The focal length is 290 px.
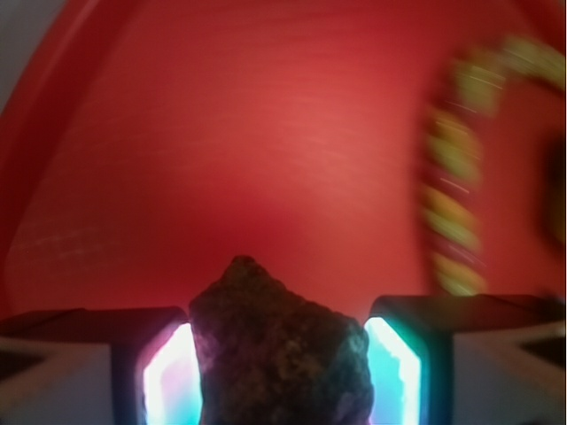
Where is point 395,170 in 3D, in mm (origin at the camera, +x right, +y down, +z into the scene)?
(57, -21, 131)

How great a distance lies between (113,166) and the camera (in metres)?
0.117

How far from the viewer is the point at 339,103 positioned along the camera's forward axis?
12.3cm

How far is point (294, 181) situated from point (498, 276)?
12.1 cm

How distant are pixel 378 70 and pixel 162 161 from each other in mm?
99

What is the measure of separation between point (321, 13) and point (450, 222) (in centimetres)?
10.8

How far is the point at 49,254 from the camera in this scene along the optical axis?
0.120 m

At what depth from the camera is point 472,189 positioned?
0.444 ft

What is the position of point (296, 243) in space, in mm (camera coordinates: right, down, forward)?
(12, 12, 131)

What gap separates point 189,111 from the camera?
0.379 ft

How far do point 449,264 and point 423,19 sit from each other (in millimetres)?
112

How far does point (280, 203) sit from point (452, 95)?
0.303 feet

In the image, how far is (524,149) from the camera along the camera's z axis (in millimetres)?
135

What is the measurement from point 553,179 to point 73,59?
0.228 m

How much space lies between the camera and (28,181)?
0.112 m

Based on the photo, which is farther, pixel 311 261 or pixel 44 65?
pixel 311 261

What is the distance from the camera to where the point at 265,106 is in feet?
0.393

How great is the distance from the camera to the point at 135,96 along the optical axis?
0.367 feet

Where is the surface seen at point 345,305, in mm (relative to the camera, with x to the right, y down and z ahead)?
(36, 42, 138)
